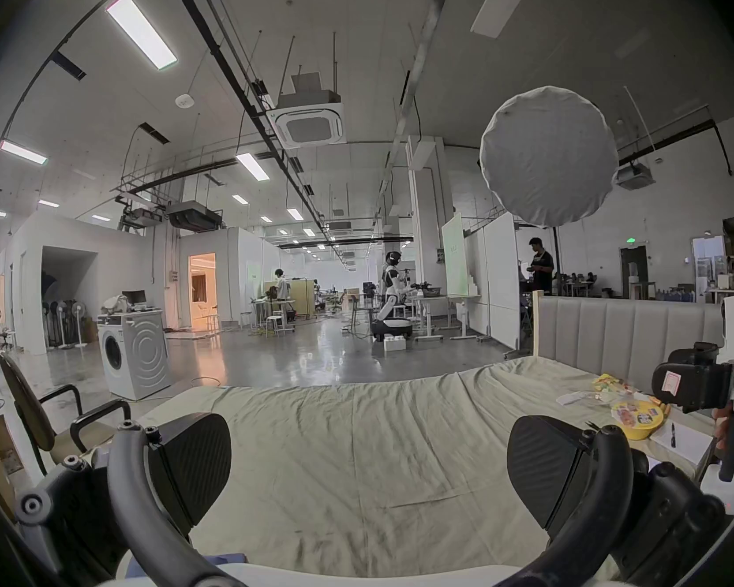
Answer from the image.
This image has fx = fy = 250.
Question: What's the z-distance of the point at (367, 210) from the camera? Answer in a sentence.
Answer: It's 807 cm away.

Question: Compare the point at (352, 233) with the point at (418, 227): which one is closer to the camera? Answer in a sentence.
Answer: The closer one is the point at (418, 227).

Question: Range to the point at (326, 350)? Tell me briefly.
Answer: About 403 cm from the camera.

